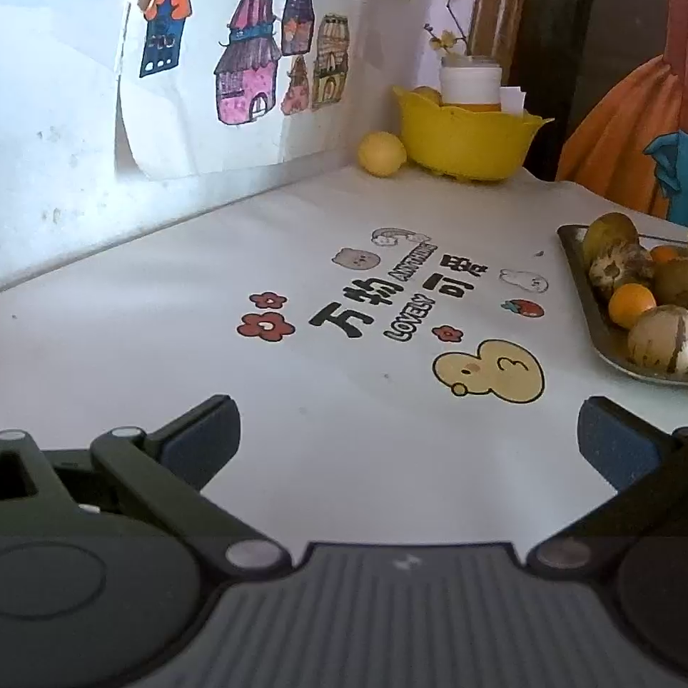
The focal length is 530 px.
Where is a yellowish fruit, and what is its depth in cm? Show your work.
Location: (382, 155)
Endpoints: (363, 139), (399, 168)
Span in pixels = √((399 − 363)² + (168 − 139)²) = 46 px
Actual span ≈ 5.6 cm
Depth = focal length × actual span / span in pixels = 530 × 5.6 / 46 = 64.5 cm
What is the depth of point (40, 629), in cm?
3.6
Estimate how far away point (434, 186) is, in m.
0.648
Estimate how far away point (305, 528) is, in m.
0.168
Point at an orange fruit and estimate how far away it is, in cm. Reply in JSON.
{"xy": [631, 300], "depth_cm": 35.1}
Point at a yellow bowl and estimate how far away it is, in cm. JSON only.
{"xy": [445, 139], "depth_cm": 64.4}
